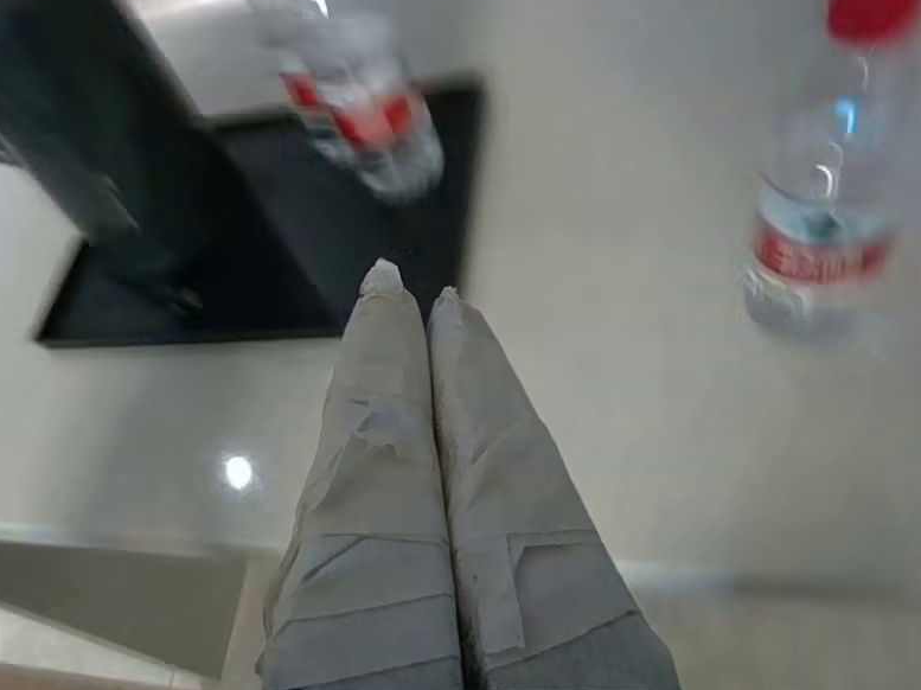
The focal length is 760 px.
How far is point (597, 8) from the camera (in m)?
0.616
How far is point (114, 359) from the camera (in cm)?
57.2
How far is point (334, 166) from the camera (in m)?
0.630
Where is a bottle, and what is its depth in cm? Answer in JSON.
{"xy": [346, 51], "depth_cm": 48.1}
